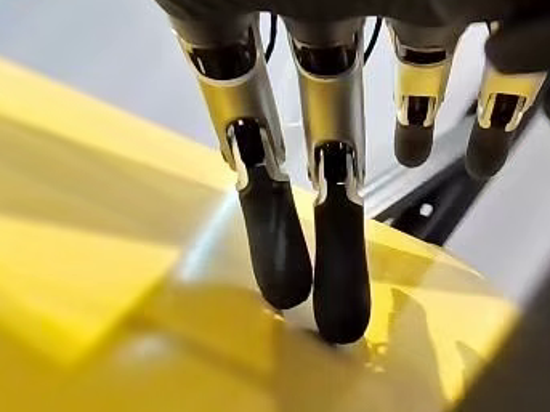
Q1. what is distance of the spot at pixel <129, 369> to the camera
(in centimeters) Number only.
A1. 12.4

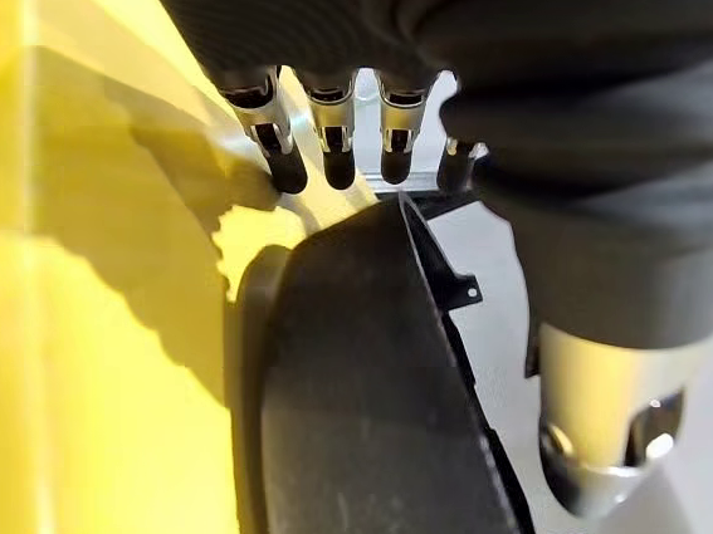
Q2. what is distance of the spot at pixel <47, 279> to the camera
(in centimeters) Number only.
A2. 7.1

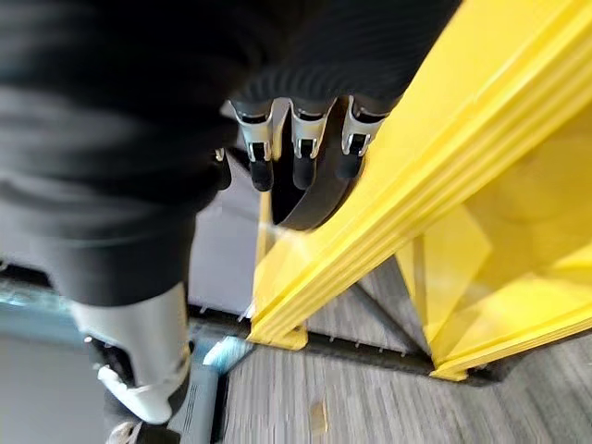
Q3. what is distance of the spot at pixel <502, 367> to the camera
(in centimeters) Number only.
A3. 60.5

